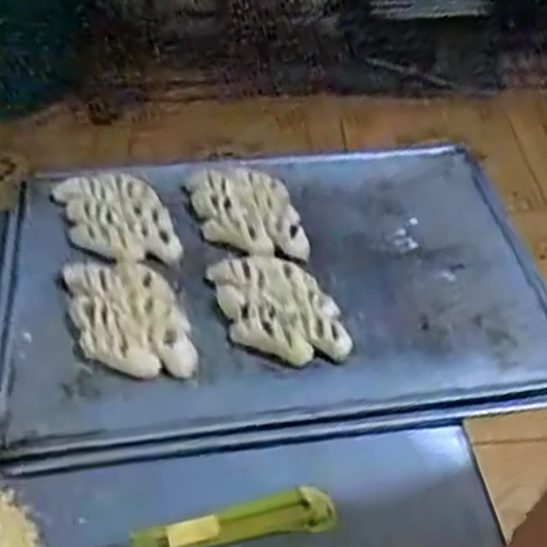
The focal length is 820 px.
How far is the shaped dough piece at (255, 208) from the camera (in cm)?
75.2
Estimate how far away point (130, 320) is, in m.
0.641
